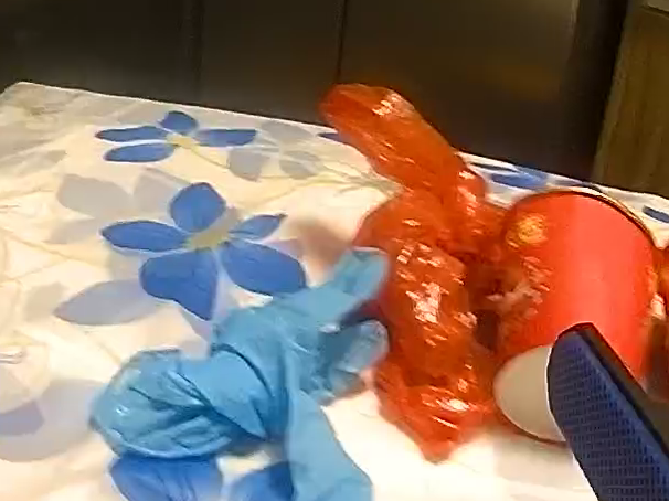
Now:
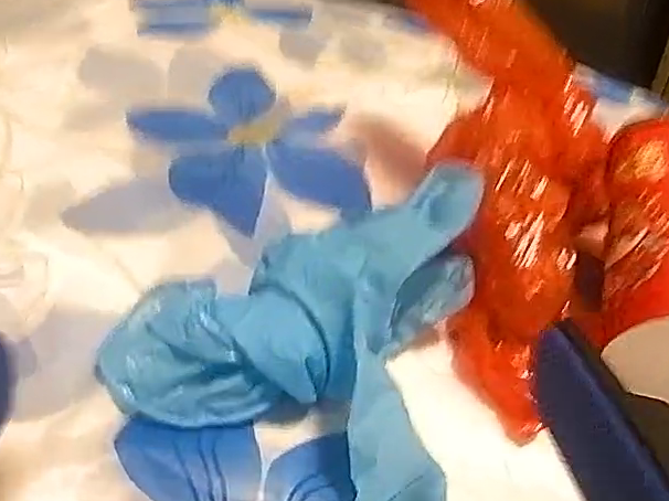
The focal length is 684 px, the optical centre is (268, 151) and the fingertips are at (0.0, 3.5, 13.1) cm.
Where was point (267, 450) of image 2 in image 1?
[228, 473]
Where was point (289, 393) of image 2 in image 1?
[242, 427]
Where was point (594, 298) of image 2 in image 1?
[491, 343]
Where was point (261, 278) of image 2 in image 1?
[215, 344]
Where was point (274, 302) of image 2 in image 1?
[226, 360]
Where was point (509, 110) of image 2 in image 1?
[409, 202]
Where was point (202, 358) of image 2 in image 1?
[173, 405]
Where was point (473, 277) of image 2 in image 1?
[386, 336]
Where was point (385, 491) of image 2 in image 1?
[319, 490]
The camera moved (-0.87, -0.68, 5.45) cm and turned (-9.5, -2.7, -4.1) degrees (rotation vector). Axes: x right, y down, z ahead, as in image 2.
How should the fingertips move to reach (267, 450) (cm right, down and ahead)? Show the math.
In image 1: (228, 473)
Lens distortion: too large to triangulate
Estimated depth ≈ 15.6 cm
Right of the camera ≈ 0.0 cm
Down from the camera ≈ 7.3 cm
From the fingertips = (right, down, depth) − fingertips = (0.0, 7.3, 15.6) − (0.0, 3.5, 13.1) = (0.0, 3.8, 2.5) cm
Would closing now pinch that exact spot? no
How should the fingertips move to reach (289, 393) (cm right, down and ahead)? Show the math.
In image 1: (242, 427)
Lens distortion: too large to triangulate
Estimated depth ≈ 15.5 cm
Right of the camera ≈ 0.5 cm
Down from the camera ≈ 5.7 cm
From the fingertips = (right, down, depth) − fingertips = (0.5, 5.7, 15.5) − (0.0, 3.5, 13.1) = (0.5, 2.2, 2.4) cm
Would closing now pinch that exact spot? no
